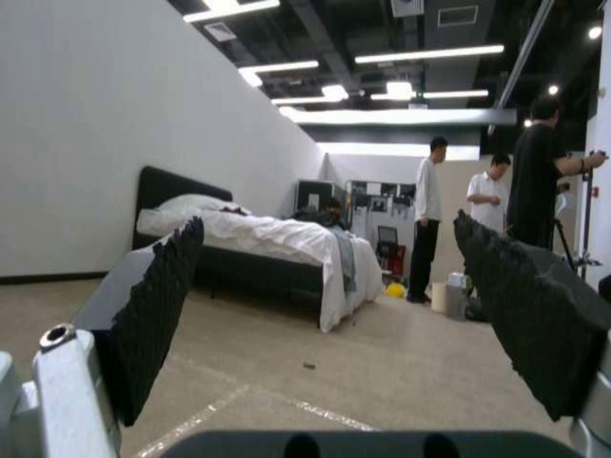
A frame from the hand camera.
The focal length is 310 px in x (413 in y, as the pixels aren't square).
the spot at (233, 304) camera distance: 2.48 m.
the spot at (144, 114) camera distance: 2.94 m.
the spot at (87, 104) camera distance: 2.47 m.
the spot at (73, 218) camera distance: 2.41 m.
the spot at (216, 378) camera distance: 1.25 m.
